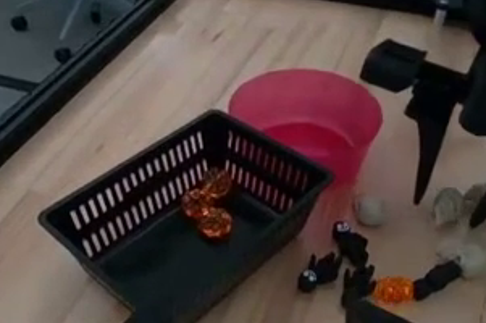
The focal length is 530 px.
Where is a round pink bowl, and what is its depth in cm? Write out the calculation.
Position in the image: (309, 105)
Edge pixels: (260, 76), (368, 147)
Span in pixels = sqrt((368 - 260)**2 + (147 - 76)**2) = 129 px
True span ~ 10.7 cm
Depth = focal length * true span / span in pixels = 530 * 10.7 / 129 = 44.0 cm
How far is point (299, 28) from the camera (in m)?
0.579
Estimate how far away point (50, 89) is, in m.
0.467
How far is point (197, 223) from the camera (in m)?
0.371
